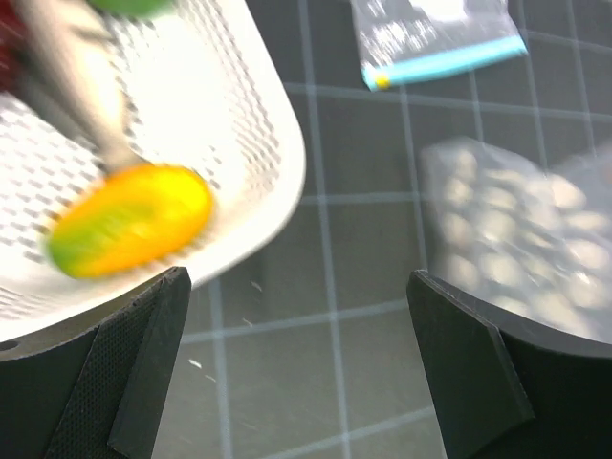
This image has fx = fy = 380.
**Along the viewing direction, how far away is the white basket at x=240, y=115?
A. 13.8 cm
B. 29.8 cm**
B

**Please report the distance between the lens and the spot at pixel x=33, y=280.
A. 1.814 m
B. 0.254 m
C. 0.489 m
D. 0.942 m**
B

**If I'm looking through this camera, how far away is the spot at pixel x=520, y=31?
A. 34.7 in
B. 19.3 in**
B

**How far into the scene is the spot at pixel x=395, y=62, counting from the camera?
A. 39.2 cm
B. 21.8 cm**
A

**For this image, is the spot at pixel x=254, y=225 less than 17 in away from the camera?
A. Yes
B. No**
A

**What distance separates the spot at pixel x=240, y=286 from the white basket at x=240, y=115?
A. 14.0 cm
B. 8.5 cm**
A

